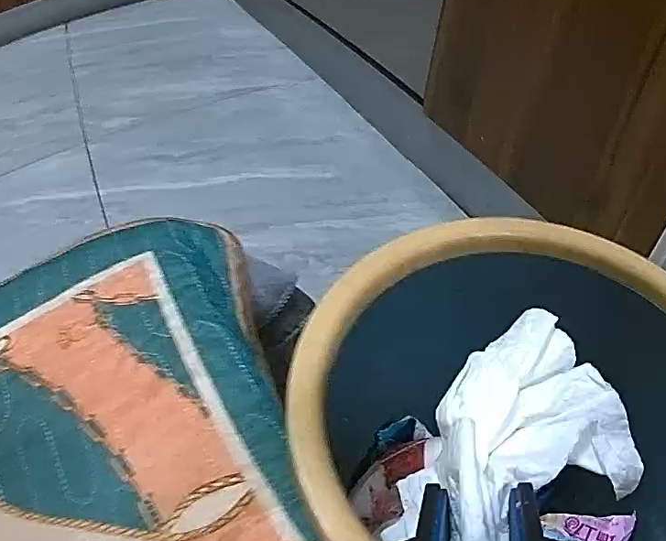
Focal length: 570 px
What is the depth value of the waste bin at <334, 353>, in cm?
Roughly 26.2 centimeters.
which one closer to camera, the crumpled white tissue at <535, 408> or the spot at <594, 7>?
The crumpled white tissue at <535, 408> is closer to the camera.
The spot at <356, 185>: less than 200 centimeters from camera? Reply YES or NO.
YES
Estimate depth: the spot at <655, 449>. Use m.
Maybe 0.311 meters.
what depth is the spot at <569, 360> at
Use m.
About 0.136 meters.
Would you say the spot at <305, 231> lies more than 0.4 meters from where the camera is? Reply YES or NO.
YES
